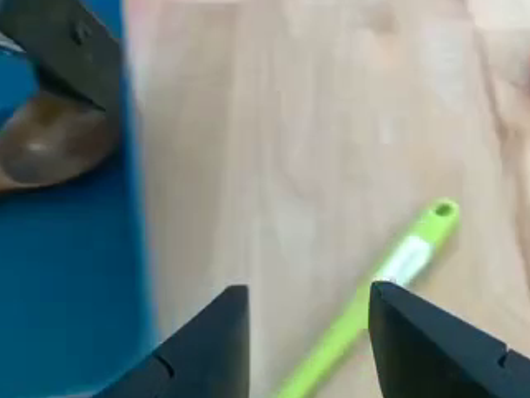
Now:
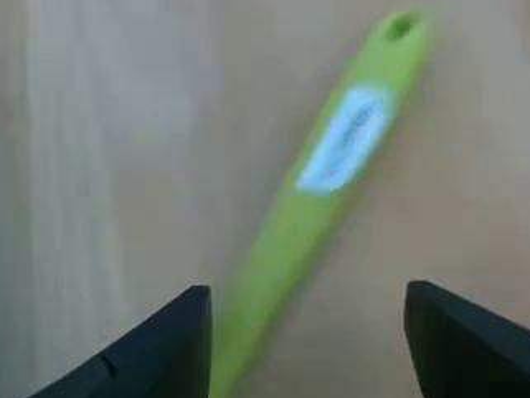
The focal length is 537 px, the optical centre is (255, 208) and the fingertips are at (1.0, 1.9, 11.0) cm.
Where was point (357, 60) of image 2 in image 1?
[416, 222]
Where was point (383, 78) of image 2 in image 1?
[429, 236]
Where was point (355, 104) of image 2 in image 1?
[411, 247]
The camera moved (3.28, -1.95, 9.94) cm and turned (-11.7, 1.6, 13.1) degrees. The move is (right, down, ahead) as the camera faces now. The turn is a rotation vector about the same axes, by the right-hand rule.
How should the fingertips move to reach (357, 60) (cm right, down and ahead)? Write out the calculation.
Match in image 1: (416, 222)
Lens distortion: small
Without the rotation = (416, 222) rotated by (11.7, -1.6, -13.1) degrees = (390, 77)
Shift in x = 390 - 357 = 33 px
Pixels from centre = 390 - 255 = 135 px
Depth = (focal length * move right - pixels from centre * move ahead) / shift = (537 * 3.28 - 135 * 9.94) / 33 = (1761.36 - 1341.9) / 33 = 419.46 / 33 = 12.7 cm
Right of the camera = (x - centre x) * depth / focal length = (357 - 255) * 12.7 / 537 = 2.4 cm
Down from the camera = (y - centre y) * depth / focal length = (60 - 208) * 12.7 / 537 = -3.5 cm
From the fingertips = (right, down, depth) - fingertips = (2.4, -3.5, 12.7) - (1.0, 1.9, 11.0) = (1.4, -5.4, 1.7) cm
Would the fingertips close on that exact spot? no
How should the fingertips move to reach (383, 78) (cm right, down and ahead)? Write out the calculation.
Match in image 1: (429, 236)
Lens distortion: small
Without the rotation = (429, 236) rotated by (11.7, -1.6, -13.1) degrees = (405, 88)
Shift in x = 405 - 383 = 22 px
Pixels from centre = 405 - 255 = 150 px
Depth = (focal length * move right - pixels from centre * move ahead) / shift = (537 * 3.28 - 150 * 9.94) / 22 = (1761.36 - 1491) / 22 = 270.36 / 22 = 12.3 cm
Right of the camera = (x - centre x) * depth / focal length = (383 - 255) * 12.3 / 537 = 2.9 cm
Down from the camera = (y - centre y) * depth / focal length = (78 - 208) * 12.3 / 537 = -3.0 cm
From the fingertips = (right, down, depth) - fingertips = (2.9, -3.0, 12.3) - (1.0, 1.9, 11.0) = (1.9, -4.9, 1.3) cm
Would the fingertips close on that exact spot? no
